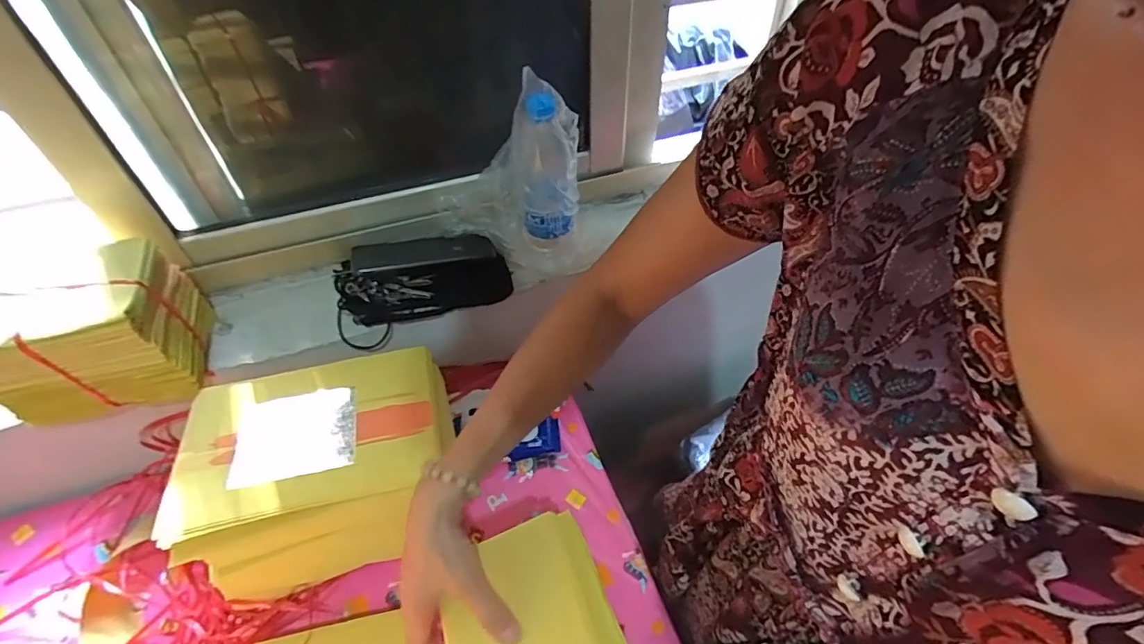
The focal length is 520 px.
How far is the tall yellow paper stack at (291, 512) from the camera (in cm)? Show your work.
Edges: (181, 437), (454, 435)
Physical size: about 28.7 cm
Apparent size = sqrt((454 - 181)^2 + (437 - 435)^2) = 273 px
Distance from the camera = focal length * physical size / apparent size = 520 * 28.7 / 273 = 54.7 cm
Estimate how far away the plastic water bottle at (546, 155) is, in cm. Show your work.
Edges: (550, 90), (549, 240)
Physical size: about 17.3 cm
Apparent size = sqrt((550 - 549)^2 + (240 - 90)^2) = 150 px
Distance from the camera = focal length * physical size / apparent size = 520 * 17.3 / 150 = 60.0 cm
